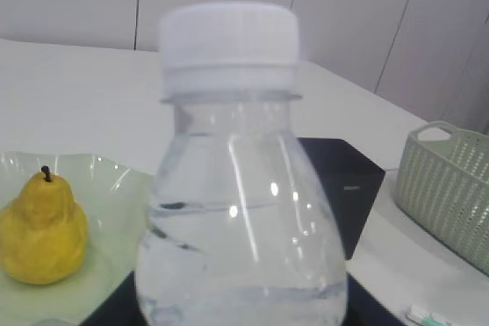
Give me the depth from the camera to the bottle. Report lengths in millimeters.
90

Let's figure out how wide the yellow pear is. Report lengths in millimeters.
68

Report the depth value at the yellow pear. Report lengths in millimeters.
304

